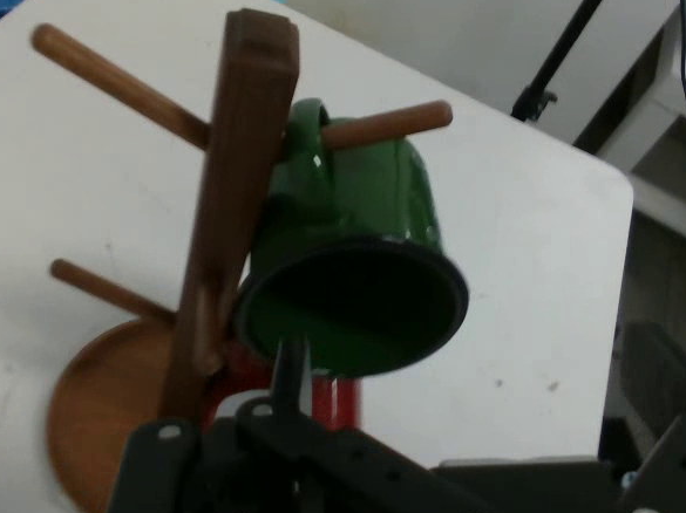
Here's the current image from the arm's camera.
The green mug at (367, 241) is how far from the point at (332, 402)? 118 millimeters
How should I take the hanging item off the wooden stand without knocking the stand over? Hold it gently by its body and slide its handle outward along the peg until it clears the tip.
Camera-to-green mug at (367, 241) range? 237 millimeters
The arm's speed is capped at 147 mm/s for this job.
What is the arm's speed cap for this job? 147 mm/s
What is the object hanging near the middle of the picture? It is a green mug with a dark rim.
How far back from the lens is the brown wooden mug tree at (245, 159)? 243 millimeters
distance camera point (640, 305) 1496 millimeters
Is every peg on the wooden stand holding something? No, some of the pegs are empty.
